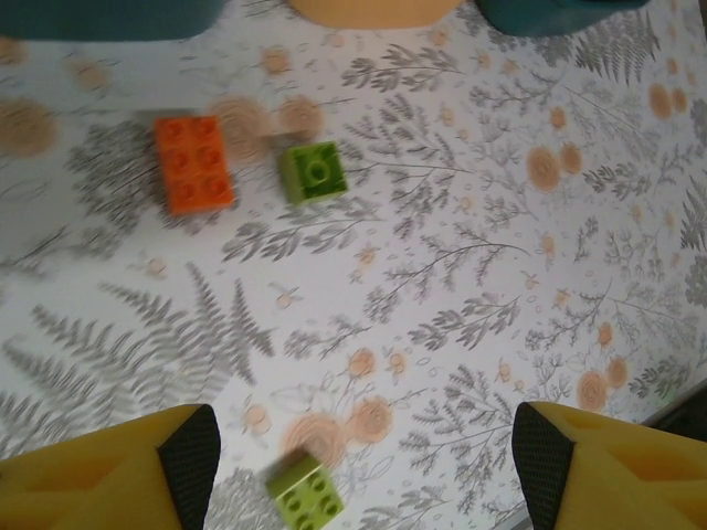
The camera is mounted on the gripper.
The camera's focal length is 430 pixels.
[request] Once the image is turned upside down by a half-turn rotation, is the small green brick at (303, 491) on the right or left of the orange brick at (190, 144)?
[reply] left
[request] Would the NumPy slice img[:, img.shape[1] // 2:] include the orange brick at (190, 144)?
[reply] no
